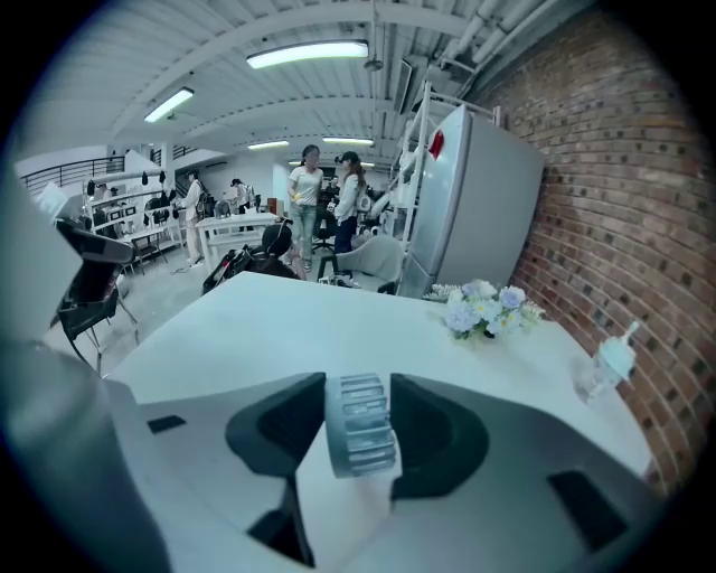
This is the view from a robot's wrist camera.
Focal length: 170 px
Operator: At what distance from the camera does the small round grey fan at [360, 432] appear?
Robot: From the lens, the small round grey fan at [360, 432] is about 7.3 cm away.
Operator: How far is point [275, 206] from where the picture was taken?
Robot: Relative to the camera, point [275, 206] sits at a depth of 507.0 cm.
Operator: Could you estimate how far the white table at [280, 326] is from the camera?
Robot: In this image, the depth of the white table at [280, 326] is roughly 31.2 cm.
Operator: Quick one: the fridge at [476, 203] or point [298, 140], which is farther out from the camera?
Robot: Looking at point [298, 140] and the fridge at [476, 203], the one further back is point [298, 140].
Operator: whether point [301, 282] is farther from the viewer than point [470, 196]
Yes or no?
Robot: No
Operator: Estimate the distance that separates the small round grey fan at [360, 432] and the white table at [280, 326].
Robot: The vector from the small round grey fan at [360, 432] to the white table at [280, 326] has a length of 28.5 cm.
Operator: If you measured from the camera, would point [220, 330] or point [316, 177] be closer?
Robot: Point [220, 330] and point [316, 177] differ in depth, and the closer of them is point [220, 330].
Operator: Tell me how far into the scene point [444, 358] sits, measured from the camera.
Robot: In this image, the depth of point [444, 358] is roughly 28.5 cm.
